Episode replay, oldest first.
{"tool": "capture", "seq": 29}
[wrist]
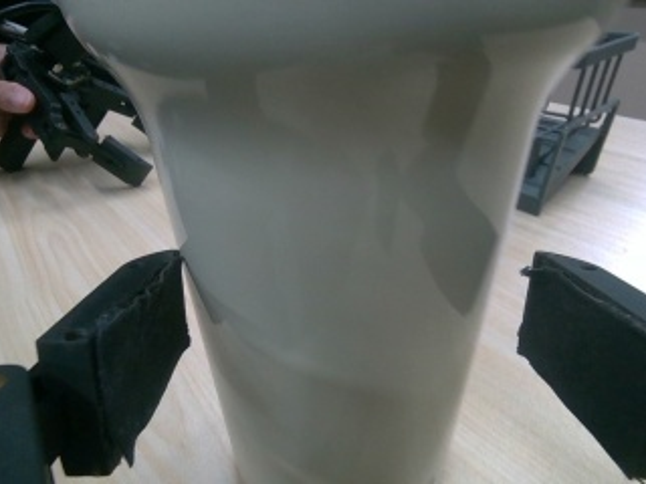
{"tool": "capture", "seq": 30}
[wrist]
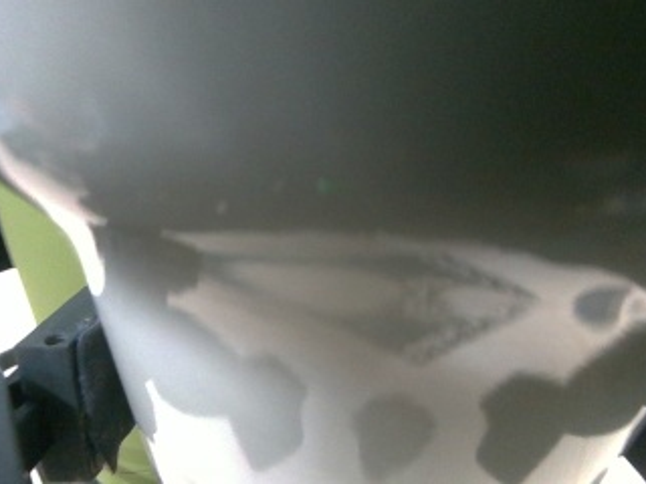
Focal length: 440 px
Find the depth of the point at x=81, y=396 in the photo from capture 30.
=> approx. 6.6 centimetres
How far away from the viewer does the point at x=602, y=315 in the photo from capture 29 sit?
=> approx. 7.6 centimetres
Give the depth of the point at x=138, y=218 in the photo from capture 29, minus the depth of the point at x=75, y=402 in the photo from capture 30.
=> 24.2 centimetres
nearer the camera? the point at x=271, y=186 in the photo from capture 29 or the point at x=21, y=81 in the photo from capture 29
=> the point at x=271, y=186 in the photo from capture 29
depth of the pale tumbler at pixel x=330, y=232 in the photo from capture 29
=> approx. 8.5 centimetres
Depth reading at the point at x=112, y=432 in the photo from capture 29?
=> approx. 6.5 centimetres
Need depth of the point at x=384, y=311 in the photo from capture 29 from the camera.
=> approx. 8.0 centimetres
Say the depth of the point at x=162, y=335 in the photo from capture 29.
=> approx. 8.2 centimetres
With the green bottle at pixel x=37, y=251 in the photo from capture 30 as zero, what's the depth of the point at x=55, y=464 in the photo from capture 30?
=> approx. -5.9 centimetres
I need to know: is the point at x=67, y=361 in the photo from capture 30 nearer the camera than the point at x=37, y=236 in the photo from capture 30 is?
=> yes
